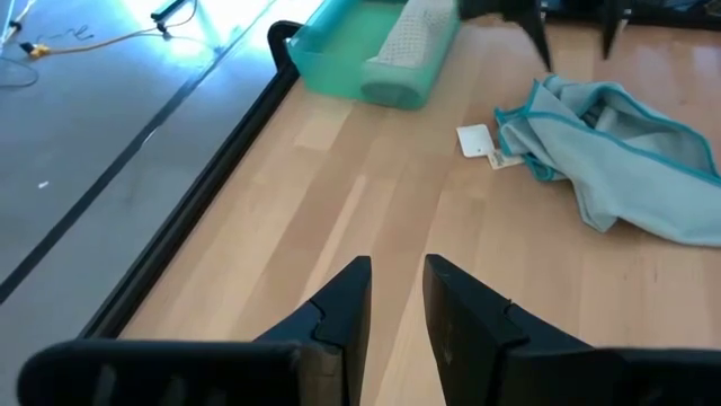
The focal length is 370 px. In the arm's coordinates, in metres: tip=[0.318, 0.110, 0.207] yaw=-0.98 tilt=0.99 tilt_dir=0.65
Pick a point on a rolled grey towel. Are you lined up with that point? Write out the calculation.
Rolled grey towel: at (408, 40)
Going straight down, the gripper lands at: (403, 398)
Error right in the image ≈ 0.032 m
Error up in the image ≈ 0.403 m
Image right, in the arm's axes = (cos(yaw), sin(yaw)) = (cos(-0.98), sin(-0.98)) = (0.557, -0.830)
Image up, in the arm's axes = (-sin(yaw), cos(yaw)) = (0.830, 0.557)
Move = error right × image right + error up × image up = 0.032 × (0.557, -0.830) + 0.403 × (0.830, 0.557) = (0.352, 0.198) m
Goal = tip + move = (0.318, 0.110) + (0.352, 0.198) = (0.670, 0.308) m
Length of the move = √(0.352² + 0.198²) = 0.404 m
Lined up (within 0.02 m)? 0.404 ≥ 0.02, so no
